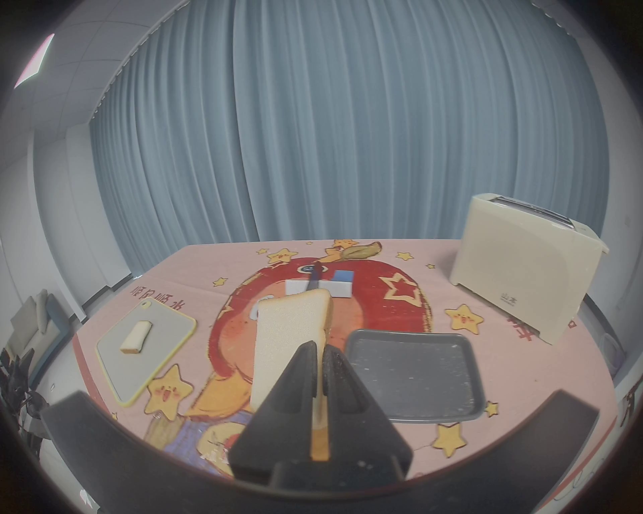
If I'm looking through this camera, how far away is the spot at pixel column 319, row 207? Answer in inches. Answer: 38.1
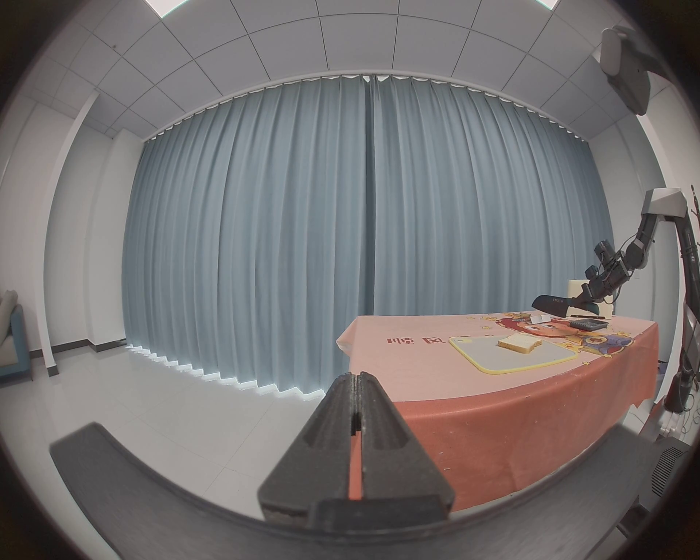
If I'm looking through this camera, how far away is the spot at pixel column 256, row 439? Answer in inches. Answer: 31.8
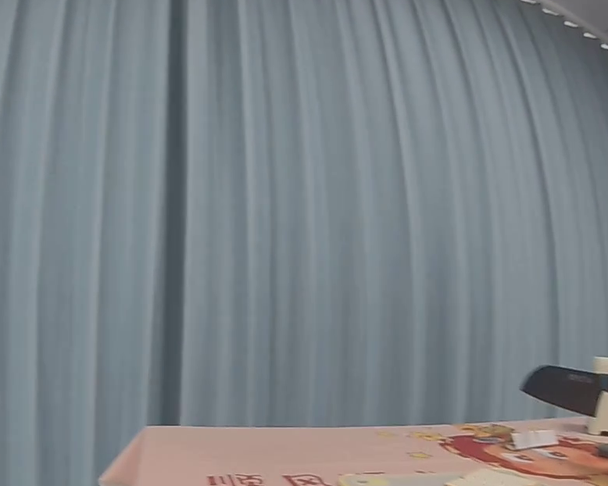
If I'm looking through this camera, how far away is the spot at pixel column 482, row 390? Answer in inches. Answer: 61.0
